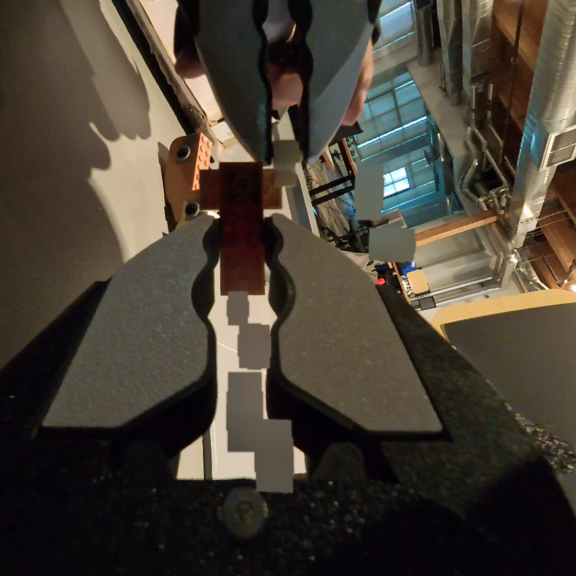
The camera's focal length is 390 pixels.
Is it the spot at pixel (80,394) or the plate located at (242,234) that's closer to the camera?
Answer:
the spot at pixel (80,394)
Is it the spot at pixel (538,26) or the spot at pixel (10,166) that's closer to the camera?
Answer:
the spot at pixel (10,166)
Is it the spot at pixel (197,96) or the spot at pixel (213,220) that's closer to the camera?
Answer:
the spot at pixel (213,220)
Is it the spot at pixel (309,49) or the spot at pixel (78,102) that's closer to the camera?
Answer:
the spot at pixel (309,49)
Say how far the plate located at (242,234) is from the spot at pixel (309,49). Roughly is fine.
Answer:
~7 cm
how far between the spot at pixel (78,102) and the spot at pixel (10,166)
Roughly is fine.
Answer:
~8 cm
